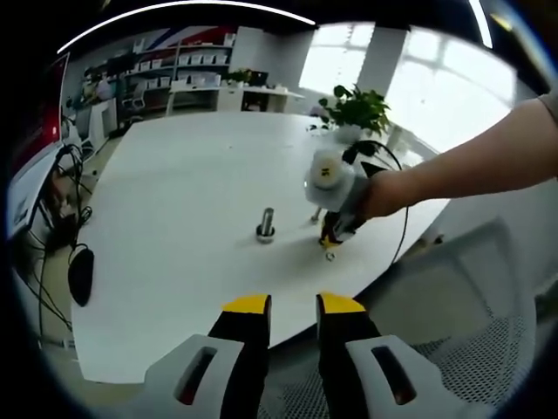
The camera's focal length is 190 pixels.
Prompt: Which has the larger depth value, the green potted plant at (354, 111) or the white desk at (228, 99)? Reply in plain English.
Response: The white desk, I'd say.

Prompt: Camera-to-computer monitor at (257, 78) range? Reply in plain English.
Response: That's 307.3 cm.

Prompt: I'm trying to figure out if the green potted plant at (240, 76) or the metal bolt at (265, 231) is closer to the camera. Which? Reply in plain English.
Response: I'd say the metal bolt.

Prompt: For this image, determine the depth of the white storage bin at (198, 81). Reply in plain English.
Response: It's 240.6 cm away.

